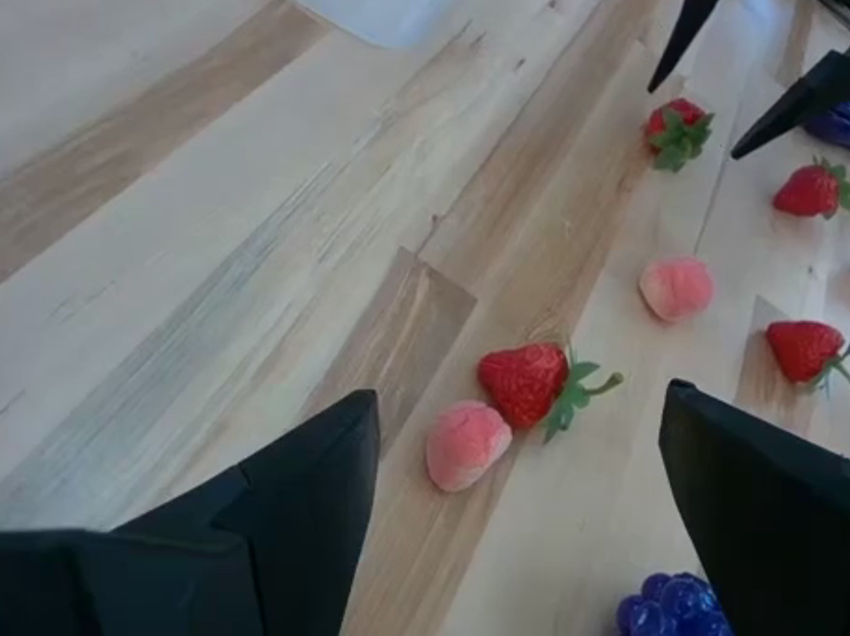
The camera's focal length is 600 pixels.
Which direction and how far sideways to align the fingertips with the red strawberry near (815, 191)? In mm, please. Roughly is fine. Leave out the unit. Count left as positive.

-206

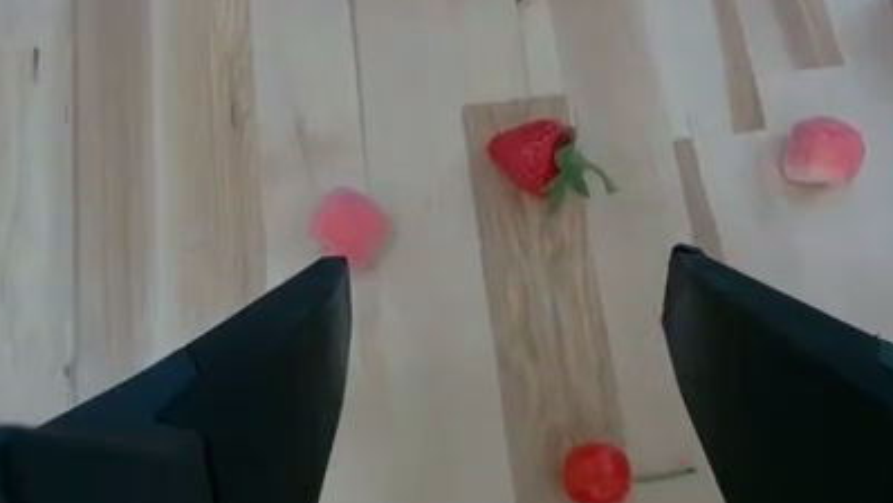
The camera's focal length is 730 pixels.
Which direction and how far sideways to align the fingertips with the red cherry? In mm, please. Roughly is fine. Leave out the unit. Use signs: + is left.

-48

